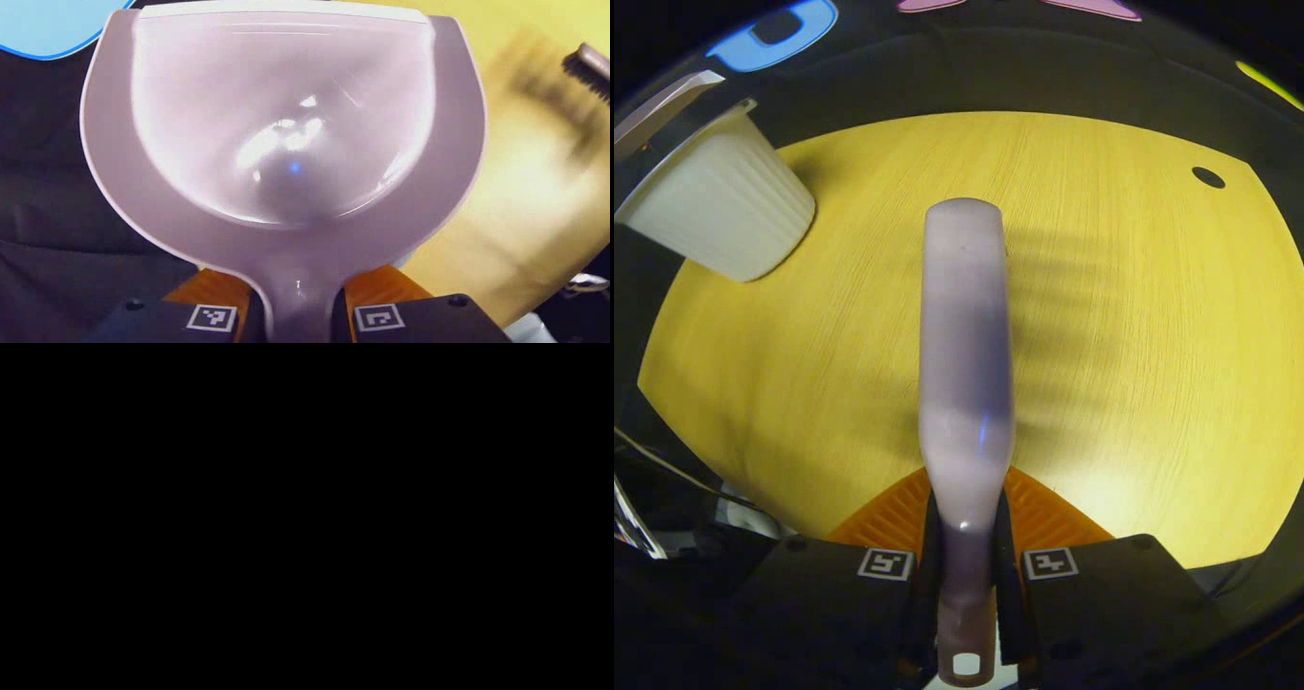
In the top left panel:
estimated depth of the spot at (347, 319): 8cm
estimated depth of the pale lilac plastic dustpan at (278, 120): 16cm
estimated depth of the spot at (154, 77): 14cm
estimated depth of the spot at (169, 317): 7cm
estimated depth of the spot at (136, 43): 14cm
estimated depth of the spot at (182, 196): 15cm
